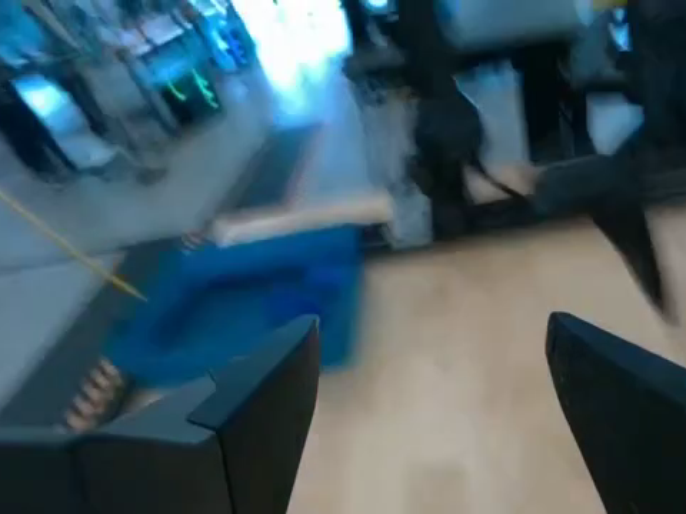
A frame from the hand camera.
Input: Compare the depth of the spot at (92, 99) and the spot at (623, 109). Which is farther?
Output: the spot at (92, 99)
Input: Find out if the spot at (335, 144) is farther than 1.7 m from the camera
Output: yep
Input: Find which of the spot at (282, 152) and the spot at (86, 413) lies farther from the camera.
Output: the spot at (282, 152)
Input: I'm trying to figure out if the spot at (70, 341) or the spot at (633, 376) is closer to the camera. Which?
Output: the spot at (633, 376)
